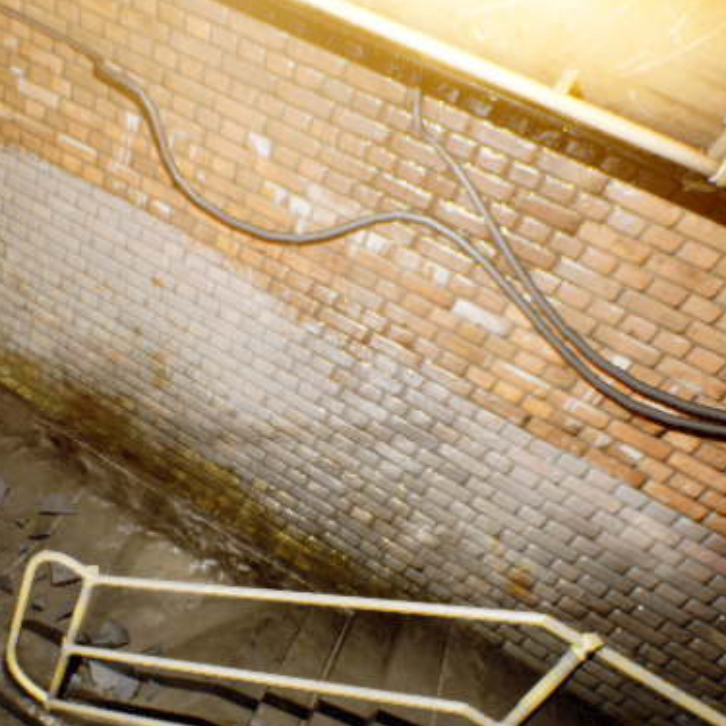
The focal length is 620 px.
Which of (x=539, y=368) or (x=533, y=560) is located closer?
(x=539, y=368)

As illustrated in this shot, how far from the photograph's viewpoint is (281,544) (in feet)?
13.0

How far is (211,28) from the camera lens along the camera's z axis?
10.1 feet

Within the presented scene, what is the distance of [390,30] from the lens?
1983 millimetres

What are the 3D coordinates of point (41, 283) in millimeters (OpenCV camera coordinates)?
(-2131, -523, 3889)

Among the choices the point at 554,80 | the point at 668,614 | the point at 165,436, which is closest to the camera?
the point at 554,80

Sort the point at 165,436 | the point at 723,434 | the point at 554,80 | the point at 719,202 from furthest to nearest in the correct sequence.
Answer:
the point at 165,436
the point at 723,434
the point at 719,202
the point at 554,80

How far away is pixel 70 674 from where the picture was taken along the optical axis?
3065 mm

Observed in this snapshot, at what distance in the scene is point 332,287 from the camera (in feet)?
11.2

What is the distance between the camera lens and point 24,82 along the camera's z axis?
11.5 feet

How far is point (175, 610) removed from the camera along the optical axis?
368 cm

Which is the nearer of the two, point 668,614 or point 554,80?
point 554,80

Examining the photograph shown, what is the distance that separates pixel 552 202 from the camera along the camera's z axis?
9.72ft

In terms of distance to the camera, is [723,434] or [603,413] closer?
[723,434]

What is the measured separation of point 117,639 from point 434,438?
2205mm

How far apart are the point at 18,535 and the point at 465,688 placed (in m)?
2.89

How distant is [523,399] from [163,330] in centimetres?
213

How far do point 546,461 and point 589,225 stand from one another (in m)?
1.19

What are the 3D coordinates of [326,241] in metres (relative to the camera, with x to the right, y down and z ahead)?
(-0.22, -0.62, 3.34)

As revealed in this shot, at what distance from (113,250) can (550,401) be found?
2640 mm

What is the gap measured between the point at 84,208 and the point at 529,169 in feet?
8.21

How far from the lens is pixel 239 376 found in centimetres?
371

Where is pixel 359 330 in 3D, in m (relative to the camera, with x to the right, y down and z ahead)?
(-0.04, -0.16, 3.44)
